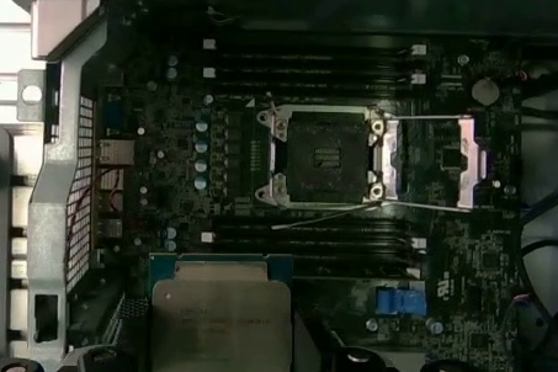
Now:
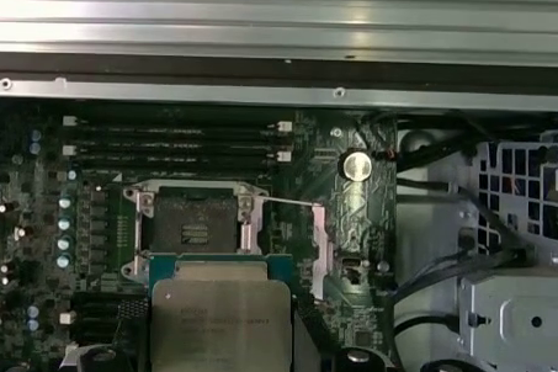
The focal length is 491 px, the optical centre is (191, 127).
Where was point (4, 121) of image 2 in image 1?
[138, 48]
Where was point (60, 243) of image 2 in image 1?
[197, 166]
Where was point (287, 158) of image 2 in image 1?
[422, 80]
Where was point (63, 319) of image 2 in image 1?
[205, 238]
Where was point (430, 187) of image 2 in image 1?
[550, 116]
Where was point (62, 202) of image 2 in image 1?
[198, 126]
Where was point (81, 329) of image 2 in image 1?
[218, 250]
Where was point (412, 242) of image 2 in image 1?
[532, 168]
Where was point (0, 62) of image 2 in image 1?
out of view
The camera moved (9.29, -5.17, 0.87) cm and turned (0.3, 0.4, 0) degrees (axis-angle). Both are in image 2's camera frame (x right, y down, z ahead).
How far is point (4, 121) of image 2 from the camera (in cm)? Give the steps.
Same point in image 1: (138, 48)
Lens distortion: small
Corrected for the turn = (138, 48) rotated by (-0.3, -0.4, 0) degrees = (135, 51)
Shift in x = 135 - 4 = 131 px
Pixels from centre = 135 - 191 = -56 px
Depth = (focal length * move right - pixels from centre * move ahead) / shift = (491 * 9.29 - (-56) * 0.87) / 131 = (4561.39 - (-48.72)) / 131 = 4610.11 / 131 = 35.2 cm
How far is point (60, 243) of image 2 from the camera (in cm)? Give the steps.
Same point in image 1: (197, 166)
Lens distortion: small
Corrected for the turn = (197, 166) rotated by (-0.3, -0.4, 0) degrees = (194, 169)
Shift in x = 194 - 60 = 134 px
Pixels from centre = 194 - 191 = 3 px
Depth = (focal length * move right - pixels from centre * move ahead) / shift = (491 * 9.29 - 3 * 0.87) / 134 = (4561.39 - 2.61) / 134 = 4558.78 / 134 = 34.0 cm
